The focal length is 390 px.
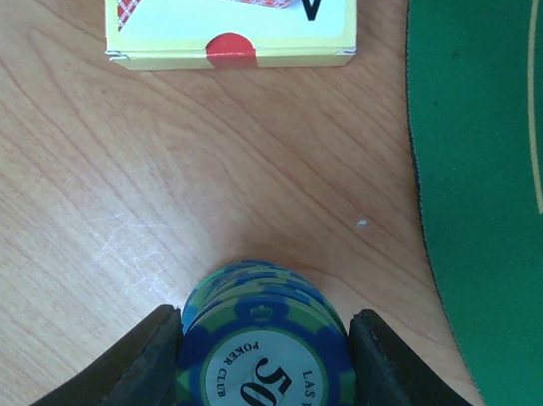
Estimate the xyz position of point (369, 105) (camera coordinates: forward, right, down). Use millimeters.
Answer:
(119, 30, -30)

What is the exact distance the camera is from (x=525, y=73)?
0.377 ft

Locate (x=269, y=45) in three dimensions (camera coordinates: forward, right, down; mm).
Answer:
(98, -1, -40)

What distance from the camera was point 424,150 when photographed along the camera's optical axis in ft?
0.39

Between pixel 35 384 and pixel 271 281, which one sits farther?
pixel 35 384

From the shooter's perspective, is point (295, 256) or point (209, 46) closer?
point (209, 46)

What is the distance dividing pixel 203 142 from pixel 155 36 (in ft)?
0.12

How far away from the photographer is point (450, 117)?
0.12 metres

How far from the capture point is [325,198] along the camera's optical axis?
0.406ft

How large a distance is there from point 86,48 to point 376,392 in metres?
0.12

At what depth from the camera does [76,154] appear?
124 millimetres

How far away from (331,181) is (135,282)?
7.3 cm

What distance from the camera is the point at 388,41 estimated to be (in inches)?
4.59

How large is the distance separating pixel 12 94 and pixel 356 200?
116 millimetres

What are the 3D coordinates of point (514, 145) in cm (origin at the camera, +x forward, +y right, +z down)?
(11.8, 7.4, -1.8)

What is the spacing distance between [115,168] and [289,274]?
0.216ft

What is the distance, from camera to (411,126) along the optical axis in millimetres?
118

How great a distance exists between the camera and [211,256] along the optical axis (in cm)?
12.8

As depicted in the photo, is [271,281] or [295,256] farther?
[295,256]

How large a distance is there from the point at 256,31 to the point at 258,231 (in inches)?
2.37

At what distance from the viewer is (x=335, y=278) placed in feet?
0.42
